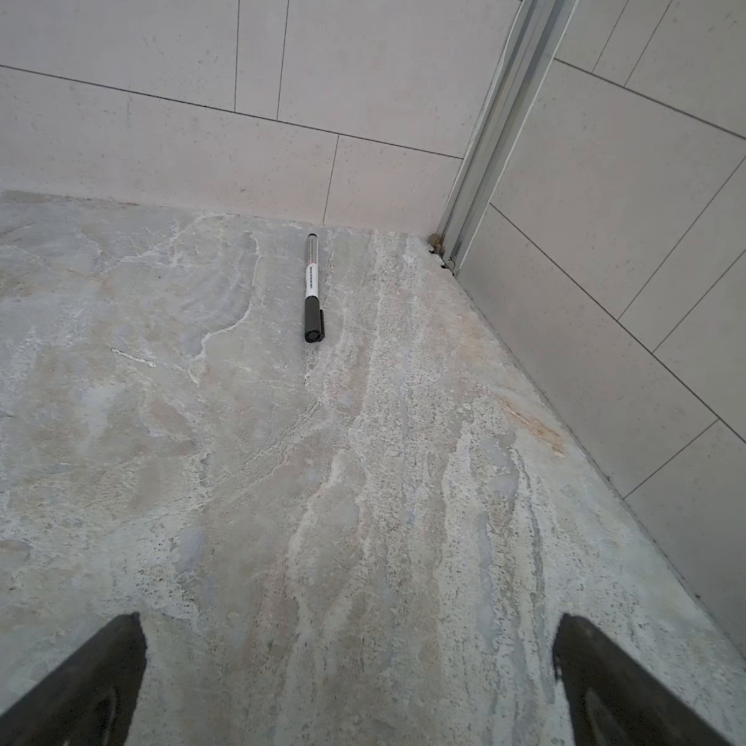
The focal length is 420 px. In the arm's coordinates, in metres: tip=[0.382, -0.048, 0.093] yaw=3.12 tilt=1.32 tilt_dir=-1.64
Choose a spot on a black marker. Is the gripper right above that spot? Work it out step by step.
Black marker: pixel (313, 288)
Spot straight below the gripper: (311, 715)
Offset right in the image ≈ -0.023 m
Offset up in the image ≈ 0.253 m
Image right, in the arm's axes = (cos(yaw), sin(yaw)) = (cos(3.12), sin(3.12)) = (-1.000, 0.022)
Image up, in the arm's axes = (-sin(yaw), cos(yaw)) = (-0.022, -1.000)
Move = offset right · image right + offset up · image up = -0.023 · (-1.000, 0.022) + 0.253 · (-0.022, -1.000) = (0.017, -0.254) m
Goal = tip + move = (0.382, -0.048) + (0.017, -0.254) = (0.399, -0.302) m
Length of the move = √(0.017² + (-0.254)²) = 0.255 m
Lined up (within 0.02 m)? 0.255 ≥ 0.02, so no
